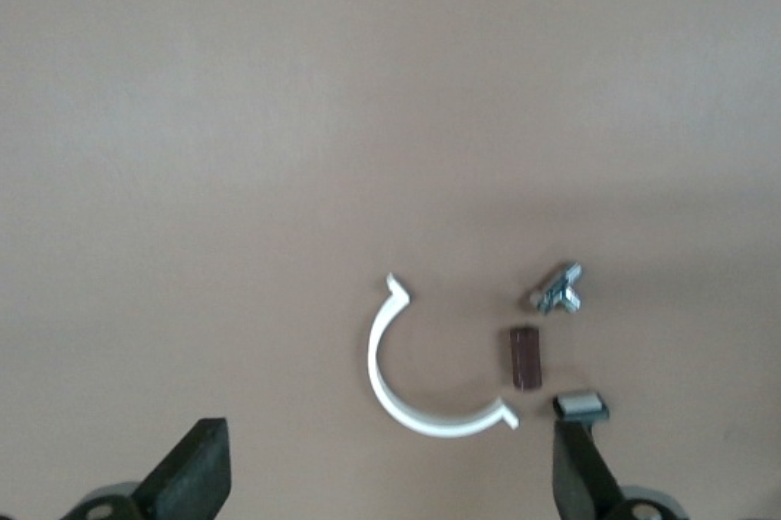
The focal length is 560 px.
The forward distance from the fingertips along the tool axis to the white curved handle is 39cm.
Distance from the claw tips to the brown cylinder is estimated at 40cm.
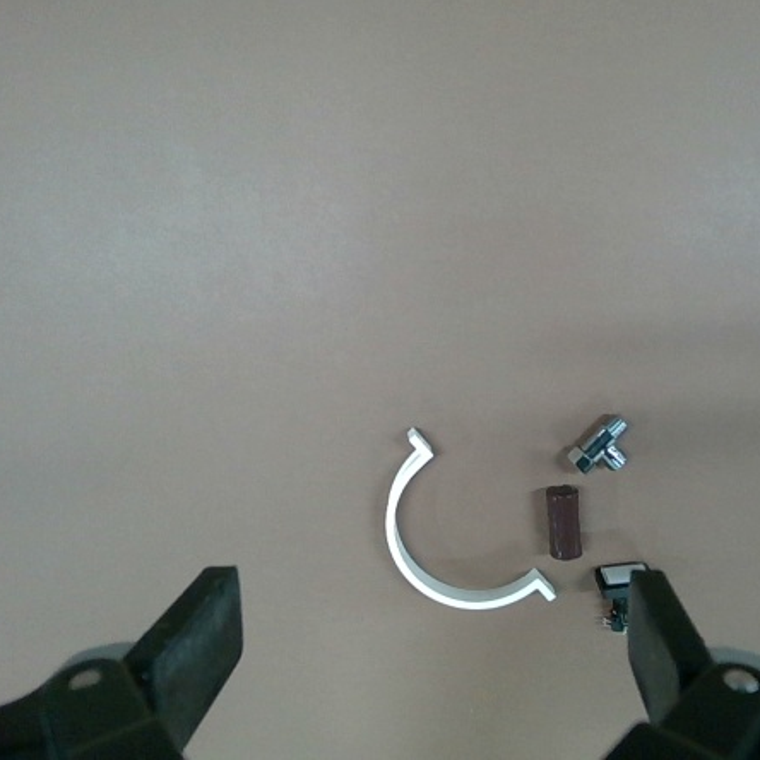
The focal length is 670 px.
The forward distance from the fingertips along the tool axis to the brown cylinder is 41cm.
